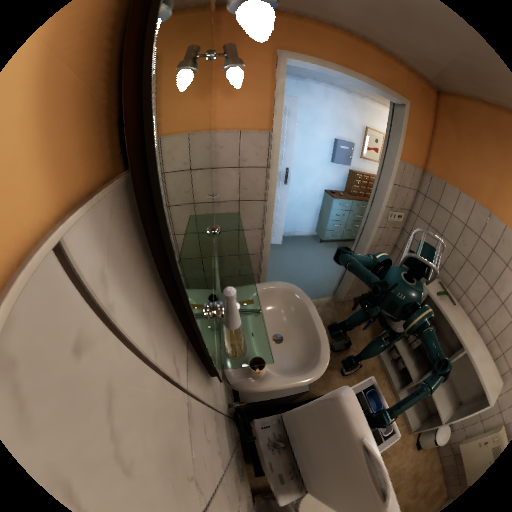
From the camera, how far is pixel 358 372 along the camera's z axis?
1.331m

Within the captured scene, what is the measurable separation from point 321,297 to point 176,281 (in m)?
2.126

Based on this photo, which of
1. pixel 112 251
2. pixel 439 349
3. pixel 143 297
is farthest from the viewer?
pixel 439 349

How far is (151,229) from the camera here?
0.115m

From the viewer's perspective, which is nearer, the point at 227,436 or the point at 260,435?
the point at 227,436

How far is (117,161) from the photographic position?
82mm

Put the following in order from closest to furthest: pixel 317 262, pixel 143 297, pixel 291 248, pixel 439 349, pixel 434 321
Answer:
pixel 143 297 → pixel 439 349 → pixel 434 321 → pixel 317 262 → pixel 291 248

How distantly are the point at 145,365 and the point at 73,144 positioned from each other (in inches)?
4.91

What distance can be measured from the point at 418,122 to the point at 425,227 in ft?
2.867

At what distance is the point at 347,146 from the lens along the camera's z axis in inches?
82.83

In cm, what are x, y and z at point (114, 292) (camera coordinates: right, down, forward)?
(-7.0, 1.8, 7.5)

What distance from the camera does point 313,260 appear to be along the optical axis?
8.403 ft

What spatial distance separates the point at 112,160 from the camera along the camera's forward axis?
76 mm

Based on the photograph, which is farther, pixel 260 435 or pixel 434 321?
pixel 434 321

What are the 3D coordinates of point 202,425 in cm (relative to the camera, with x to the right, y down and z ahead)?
(-7.2, 22.7, 17.5)

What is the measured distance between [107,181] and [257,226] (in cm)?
112.7

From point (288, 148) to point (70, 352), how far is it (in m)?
2.339

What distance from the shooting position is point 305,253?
2.677 meters

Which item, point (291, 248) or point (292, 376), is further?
point (291, 248)

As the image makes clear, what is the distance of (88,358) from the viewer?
0.146 feet

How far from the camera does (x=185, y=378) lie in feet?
0.550

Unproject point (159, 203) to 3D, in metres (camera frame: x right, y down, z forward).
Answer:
(-0.055, -0.030, 0.096)

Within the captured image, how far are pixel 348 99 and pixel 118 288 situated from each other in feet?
9.835
